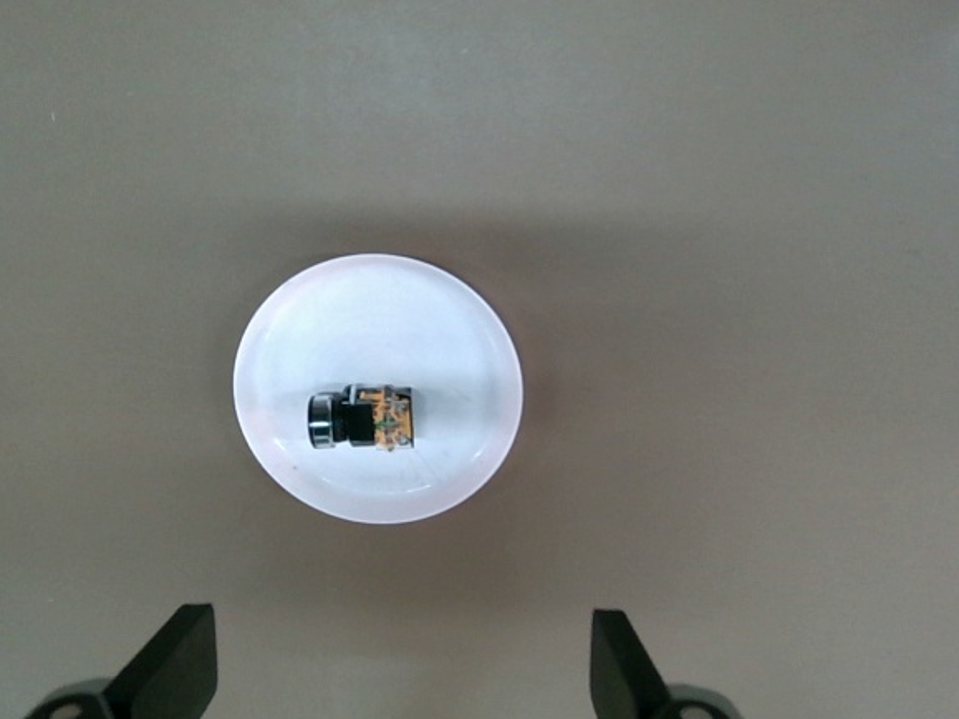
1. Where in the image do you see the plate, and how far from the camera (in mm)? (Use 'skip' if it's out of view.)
448,340, 416 millimetres
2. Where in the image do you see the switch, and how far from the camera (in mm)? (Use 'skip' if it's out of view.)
363,419, 404 millimetres
